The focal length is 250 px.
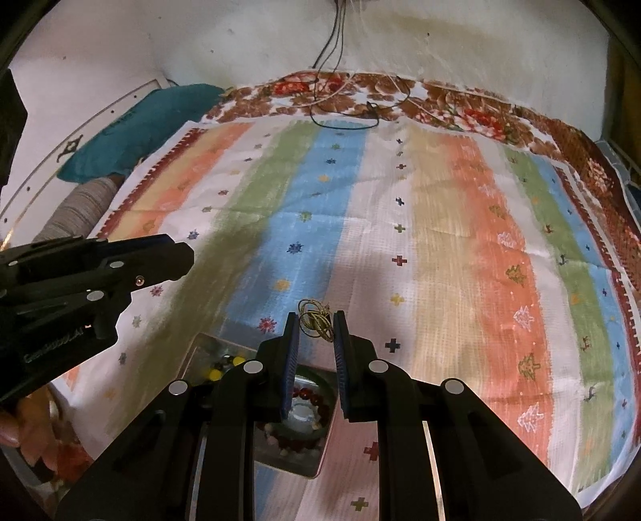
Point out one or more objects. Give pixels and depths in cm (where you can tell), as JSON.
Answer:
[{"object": "tray", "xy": [317, 465], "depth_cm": 17.2}, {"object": "red bead bracelet", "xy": [301, 437]}]

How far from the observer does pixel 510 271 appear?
281 mm

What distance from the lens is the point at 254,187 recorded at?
43.6cm

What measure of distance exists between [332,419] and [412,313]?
14.5cm

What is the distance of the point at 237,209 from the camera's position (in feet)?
1.321

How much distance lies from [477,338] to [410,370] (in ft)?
0.311

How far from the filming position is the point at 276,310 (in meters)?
0.285

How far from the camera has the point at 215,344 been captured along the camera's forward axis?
21.6 cm

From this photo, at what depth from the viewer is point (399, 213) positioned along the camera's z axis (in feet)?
1.173

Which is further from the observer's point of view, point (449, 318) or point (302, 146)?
point (302, 146)

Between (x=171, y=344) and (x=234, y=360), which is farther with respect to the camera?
(x=171, y=344)

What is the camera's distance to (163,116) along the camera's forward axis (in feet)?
2.009

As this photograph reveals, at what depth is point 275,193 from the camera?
1.374 ft

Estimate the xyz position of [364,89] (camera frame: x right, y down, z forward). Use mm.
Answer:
(154, -591, 690)

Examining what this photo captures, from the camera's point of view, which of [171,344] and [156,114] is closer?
[171,344]

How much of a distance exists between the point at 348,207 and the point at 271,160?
0.229 m

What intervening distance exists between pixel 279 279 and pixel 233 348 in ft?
0.393

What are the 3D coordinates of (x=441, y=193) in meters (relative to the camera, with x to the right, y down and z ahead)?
(0.213, -0.120, 0.384)
